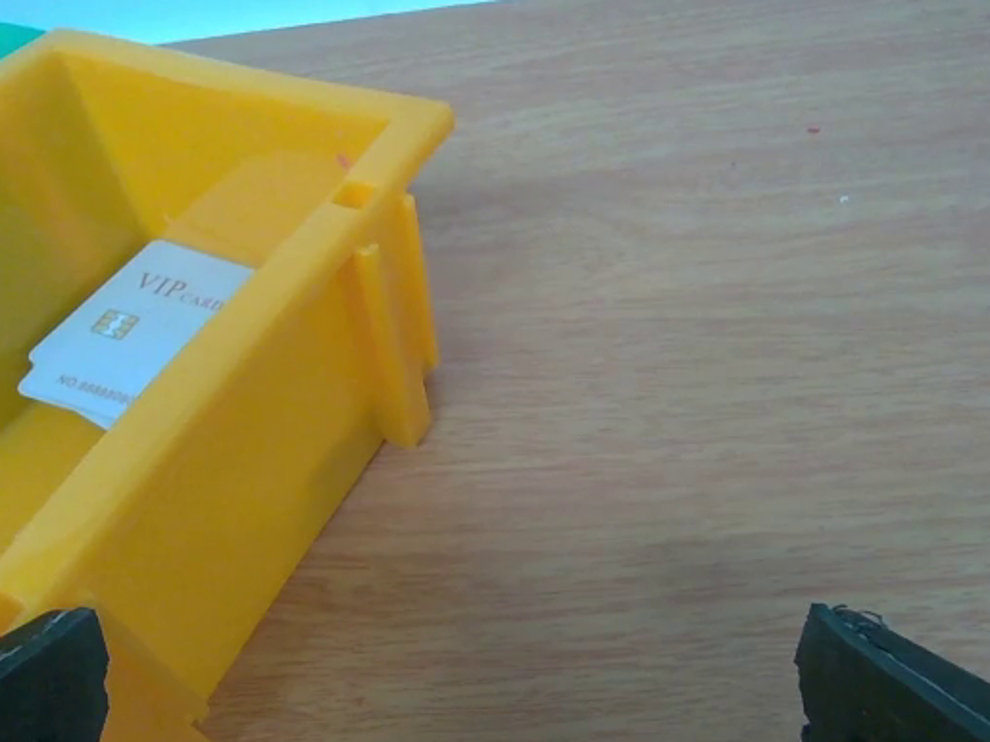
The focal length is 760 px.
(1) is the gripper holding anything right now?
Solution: no, its fingers are apart with nothing held between them.
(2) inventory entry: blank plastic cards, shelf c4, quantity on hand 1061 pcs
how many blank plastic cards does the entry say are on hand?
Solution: 1061 pcs
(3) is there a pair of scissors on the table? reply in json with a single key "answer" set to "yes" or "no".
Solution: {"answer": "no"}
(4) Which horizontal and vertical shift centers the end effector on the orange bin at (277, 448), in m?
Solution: Left by 0.032 meters, up by 0.000 meters.
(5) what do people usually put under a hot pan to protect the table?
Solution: a trivet
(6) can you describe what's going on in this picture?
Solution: a yellow plastic bin sits on a wood-grain tabletop, with a few white cards inside it, the top one printed with 'vip card' and a gold chip. the rest of the table in view is mostly bare apart from a few tiny specks. two dark gripper fingers poke in at the bottom corners.
